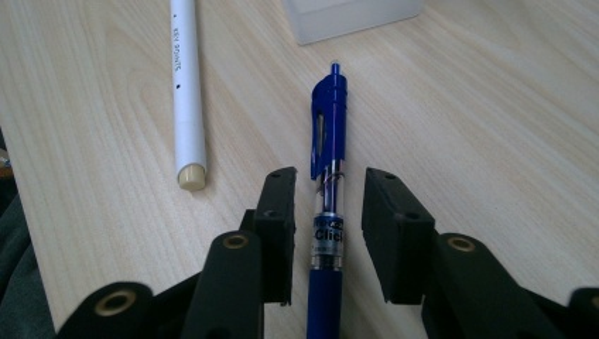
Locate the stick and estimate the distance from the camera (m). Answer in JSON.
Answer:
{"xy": [187, 85], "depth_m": 0.142}

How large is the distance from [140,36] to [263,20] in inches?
2.77

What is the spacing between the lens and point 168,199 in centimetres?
13.3

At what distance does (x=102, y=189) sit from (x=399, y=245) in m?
0.130

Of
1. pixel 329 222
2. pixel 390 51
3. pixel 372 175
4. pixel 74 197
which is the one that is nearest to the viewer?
pixel 372 175

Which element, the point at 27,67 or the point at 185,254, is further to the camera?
the point at 27,67

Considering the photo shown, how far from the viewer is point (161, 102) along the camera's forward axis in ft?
0.505

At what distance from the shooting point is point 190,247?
124 mm

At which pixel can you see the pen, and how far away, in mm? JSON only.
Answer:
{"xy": [328, 127], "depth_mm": 131}

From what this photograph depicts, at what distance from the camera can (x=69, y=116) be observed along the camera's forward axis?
0.154 metres

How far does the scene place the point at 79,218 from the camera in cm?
13.2

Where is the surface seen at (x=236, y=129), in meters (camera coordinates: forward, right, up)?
(0.145, -0.029, 0.019)

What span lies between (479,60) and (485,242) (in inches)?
3.60

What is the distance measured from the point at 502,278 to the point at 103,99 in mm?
180

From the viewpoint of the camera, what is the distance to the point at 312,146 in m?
0.134

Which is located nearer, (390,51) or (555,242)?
(555,242)

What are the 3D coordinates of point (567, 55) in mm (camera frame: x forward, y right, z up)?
(150, 132, 56)

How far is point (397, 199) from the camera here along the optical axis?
0.256ft

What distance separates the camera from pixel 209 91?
6.09 inches
